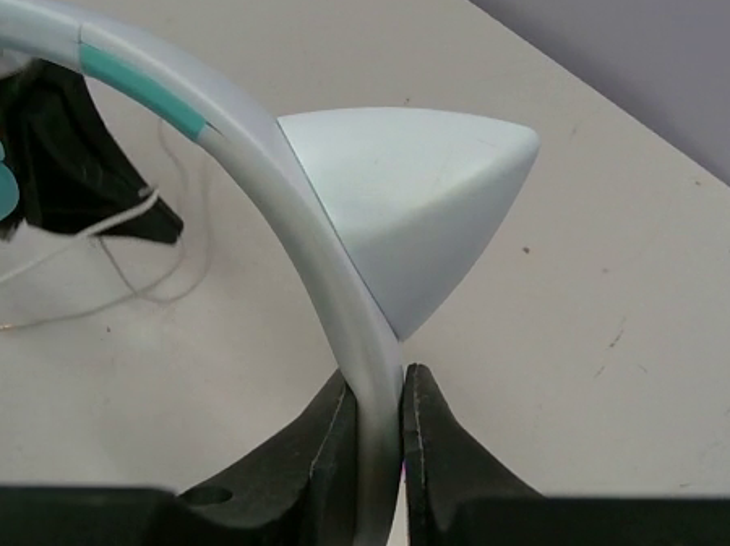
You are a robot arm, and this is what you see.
Is the pale headband at (244, 154) set back farther from the camera than point (271, 342)? (yes/no)
No
Is point (107, 51) set back farther from the camera than point (487, 443)? (yes/no)
No
Is point (104, 240) set back farther from the camera than point (73, 420)? (yes/no)
Yes
Is point (536, 464) set back farther from the camera than point (635, 86)? (yes/no)
No
